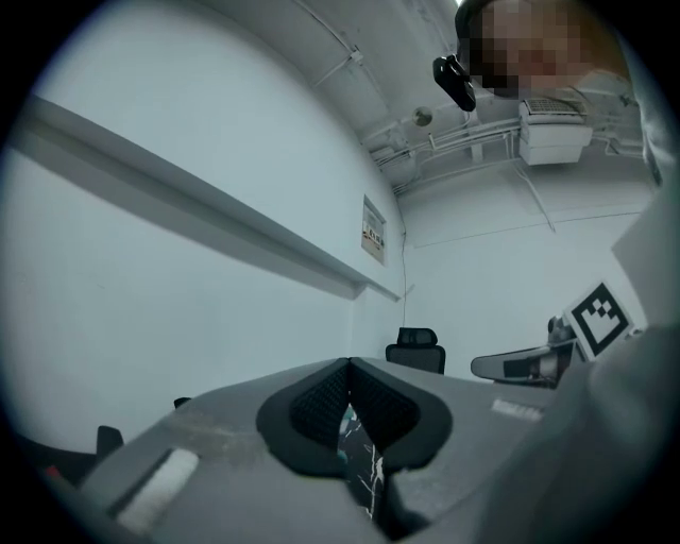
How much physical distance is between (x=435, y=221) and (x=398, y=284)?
2.947ft

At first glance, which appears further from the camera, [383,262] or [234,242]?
[383,262]

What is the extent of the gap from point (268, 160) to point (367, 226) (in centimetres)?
90.3

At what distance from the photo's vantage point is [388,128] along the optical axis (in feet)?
4.044

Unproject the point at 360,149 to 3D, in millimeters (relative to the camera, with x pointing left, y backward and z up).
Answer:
(-170, -1398, 1298)

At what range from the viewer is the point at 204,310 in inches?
18.16

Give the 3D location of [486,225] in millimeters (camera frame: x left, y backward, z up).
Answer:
(-1505, -1334, 525)

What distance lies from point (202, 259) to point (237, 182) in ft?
1.006

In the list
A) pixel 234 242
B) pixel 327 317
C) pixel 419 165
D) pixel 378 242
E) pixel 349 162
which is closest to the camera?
pixel 234 242

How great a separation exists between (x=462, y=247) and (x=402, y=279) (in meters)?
0.745

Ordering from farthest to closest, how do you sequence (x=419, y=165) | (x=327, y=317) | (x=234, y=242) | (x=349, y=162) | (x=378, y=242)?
1. (x=419, y=165)
2. (x=378, y=242)
3. (x=349, y=162)
4. (x=327, y=317)
5. (x=234, y=242)

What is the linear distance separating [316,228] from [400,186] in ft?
5.870

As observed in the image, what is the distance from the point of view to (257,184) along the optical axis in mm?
521

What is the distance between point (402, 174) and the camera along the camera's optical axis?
181.1cm

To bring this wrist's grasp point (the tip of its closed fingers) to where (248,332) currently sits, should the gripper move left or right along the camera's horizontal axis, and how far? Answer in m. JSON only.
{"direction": "left", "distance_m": 0.402}

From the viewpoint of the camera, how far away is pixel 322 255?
83.0cm

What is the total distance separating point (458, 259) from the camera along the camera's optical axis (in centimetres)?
144.9

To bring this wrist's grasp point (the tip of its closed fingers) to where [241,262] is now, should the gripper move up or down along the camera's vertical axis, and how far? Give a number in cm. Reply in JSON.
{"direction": "up", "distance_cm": 10.4}

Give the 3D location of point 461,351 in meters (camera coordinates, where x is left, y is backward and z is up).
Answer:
(-1.080, -1.201, -0.700)

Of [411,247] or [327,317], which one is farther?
[411,247]

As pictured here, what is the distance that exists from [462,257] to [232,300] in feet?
6.217

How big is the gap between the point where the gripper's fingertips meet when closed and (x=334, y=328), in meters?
0.937

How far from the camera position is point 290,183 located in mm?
653

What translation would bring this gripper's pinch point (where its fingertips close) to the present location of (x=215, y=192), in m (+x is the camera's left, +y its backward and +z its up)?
(0.442, -0.310, 0.332)

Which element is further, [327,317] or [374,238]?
[374,238]

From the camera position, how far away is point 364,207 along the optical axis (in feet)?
4.392

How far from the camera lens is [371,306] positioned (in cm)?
120.5
